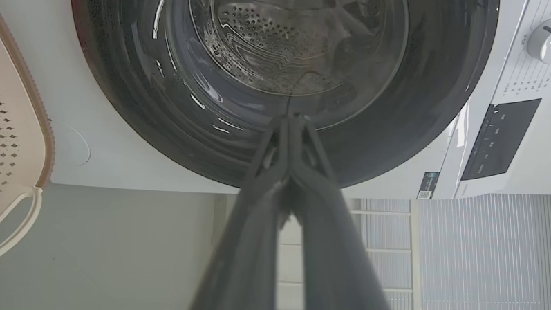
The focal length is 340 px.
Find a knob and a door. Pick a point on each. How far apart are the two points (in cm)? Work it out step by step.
Knob: pixel (549, 40), depth ~ 42.6 cm
Door: pixel (133, 93), depth ~ 46.2 cm
Difference across the image ~ 54.7 cm
Depth difference = 46.2 - 42.6 = 3.6 cm
Total distance = sqrt(difference across the image**2 + depth difference**2) = sqrt(54.7**2 + 3.6**2) = 54.8 cm
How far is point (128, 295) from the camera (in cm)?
96.7
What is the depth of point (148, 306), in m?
1.083
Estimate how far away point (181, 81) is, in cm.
48.5
